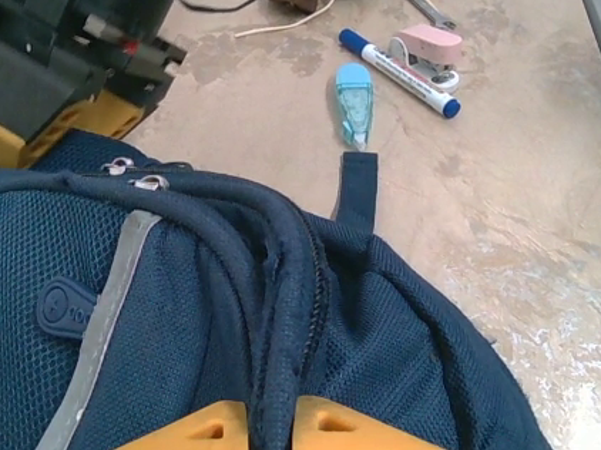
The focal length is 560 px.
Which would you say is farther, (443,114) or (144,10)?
(443,114)

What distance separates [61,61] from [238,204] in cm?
13.4

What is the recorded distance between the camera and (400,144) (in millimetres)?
395

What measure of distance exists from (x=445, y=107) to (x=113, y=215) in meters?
0.32

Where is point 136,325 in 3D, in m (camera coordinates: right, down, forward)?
(-0.039, 0.024, 0.129)

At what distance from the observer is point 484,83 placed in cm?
44.1

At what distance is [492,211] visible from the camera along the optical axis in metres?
0.35

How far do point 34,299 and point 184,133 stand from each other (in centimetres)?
28.8

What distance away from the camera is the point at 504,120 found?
0.41 meters

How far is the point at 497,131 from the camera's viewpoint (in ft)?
1.32

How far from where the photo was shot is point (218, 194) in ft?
0.45

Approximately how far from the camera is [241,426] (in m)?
0.08

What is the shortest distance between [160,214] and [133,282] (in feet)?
0.06

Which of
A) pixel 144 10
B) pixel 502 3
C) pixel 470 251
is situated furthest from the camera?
pixel 502 3

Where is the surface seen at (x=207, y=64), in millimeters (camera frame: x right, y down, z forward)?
(-81, -138, 475)

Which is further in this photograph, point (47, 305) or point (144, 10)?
point (144, 10)

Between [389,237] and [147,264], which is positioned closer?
[147,264]

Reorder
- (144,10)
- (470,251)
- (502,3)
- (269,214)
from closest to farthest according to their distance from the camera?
(269,214) → (144,10) → (470,251) → (502,3)

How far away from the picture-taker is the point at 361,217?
0.35 meters

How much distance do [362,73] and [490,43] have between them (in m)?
0.13

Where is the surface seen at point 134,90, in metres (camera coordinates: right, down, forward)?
(-0.081, -0.066, 0.268)

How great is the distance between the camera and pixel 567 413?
0.26 m

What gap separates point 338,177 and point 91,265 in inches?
9.78
